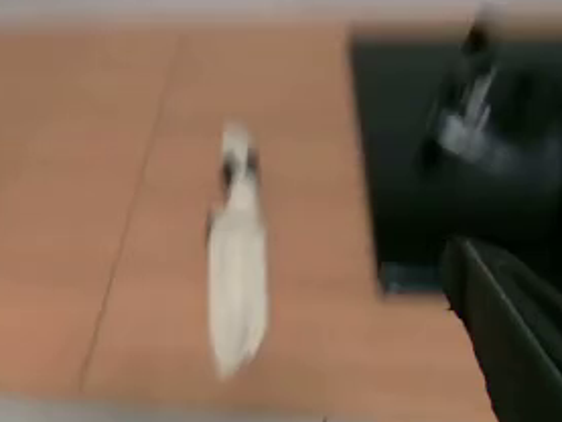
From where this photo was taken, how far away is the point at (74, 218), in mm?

About 548 mm.

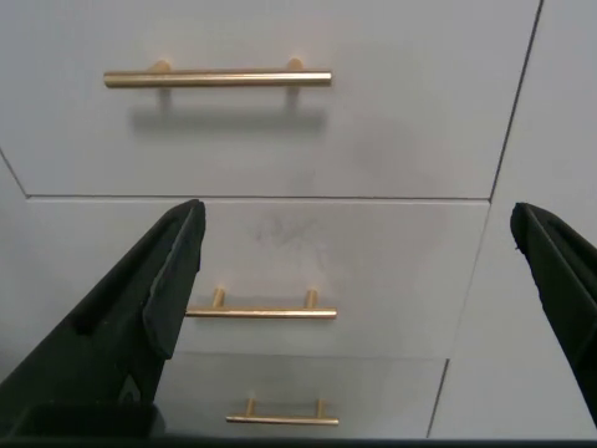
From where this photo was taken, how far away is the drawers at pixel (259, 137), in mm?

About 322 mm.

